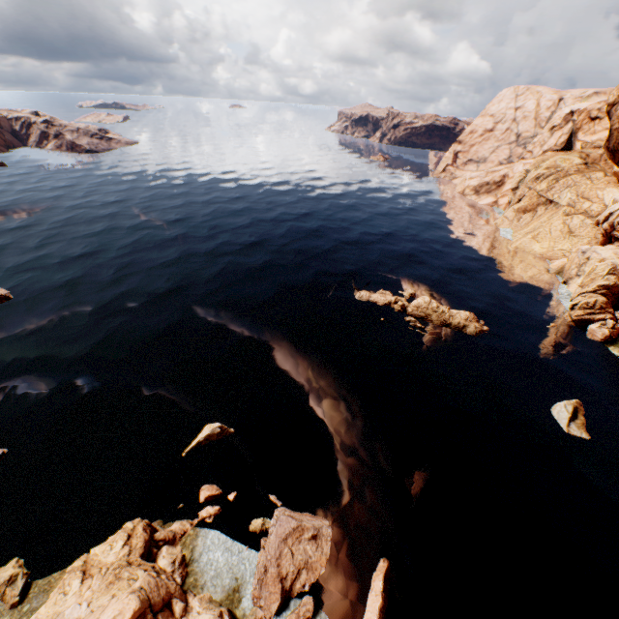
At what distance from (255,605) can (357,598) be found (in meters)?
6.08

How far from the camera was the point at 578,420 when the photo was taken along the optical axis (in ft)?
97.8

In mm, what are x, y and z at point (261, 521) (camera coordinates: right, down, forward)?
(-3311, 14683, 21406)

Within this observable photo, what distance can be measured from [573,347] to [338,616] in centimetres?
3963

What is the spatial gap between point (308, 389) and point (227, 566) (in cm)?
1517

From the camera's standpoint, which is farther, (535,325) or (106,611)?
(535,325)

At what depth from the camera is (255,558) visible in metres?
20.0

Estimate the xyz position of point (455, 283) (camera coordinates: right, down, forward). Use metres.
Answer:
(23.52, -4.14, 50.00)

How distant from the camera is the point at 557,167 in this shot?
66750mm

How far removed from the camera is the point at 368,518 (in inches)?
874

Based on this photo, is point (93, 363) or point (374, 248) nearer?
point (93, 363)

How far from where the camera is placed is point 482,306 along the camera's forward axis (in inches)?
1775

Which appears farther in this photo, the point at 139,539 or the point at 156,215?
the point at 156,215

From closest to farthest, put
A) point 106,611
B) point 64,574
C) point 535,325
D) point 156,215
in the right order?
point 106,611 → point 64,574 → point 535,325 → point 156,215

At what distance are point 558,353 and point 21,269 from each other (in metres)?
75.1

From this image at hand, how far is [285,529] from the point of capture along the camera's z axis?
773 inches

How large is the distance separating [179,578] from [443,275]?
1981 inches

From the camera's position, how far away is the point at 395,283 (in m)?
49.0

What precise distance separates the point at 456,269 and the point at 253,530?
49.5 m

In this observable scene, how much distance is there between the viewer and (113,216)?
215 ft

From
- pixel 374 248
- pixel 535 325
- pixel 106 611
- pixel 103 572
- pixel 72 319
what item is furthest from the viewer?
pixel 374 248

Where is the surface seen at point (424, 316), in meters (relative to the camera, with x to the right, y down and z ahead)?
(15.30, 0.97, 41.31)

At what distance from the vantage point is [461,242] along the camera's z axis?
64.0 metres
